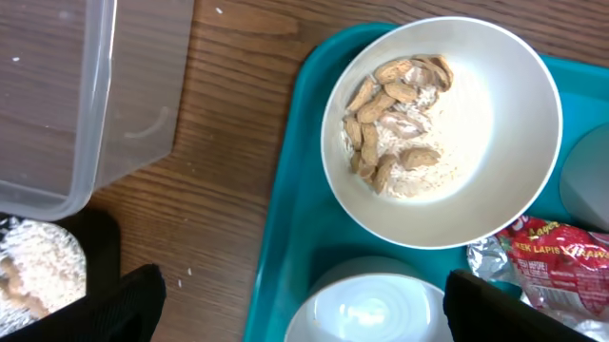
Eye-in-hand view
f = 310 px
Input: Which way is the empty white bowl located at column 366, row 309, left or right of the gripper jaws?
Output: The empty white bowl located at column 366, row 309? right.
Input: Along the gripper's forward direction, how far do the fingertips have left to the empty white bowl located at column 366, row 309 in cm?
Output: That'd be 9 cm.
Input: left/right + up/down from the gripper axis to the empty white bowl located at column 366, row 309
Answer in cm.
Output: You'd move 5 cm to the right and 12 cm down.
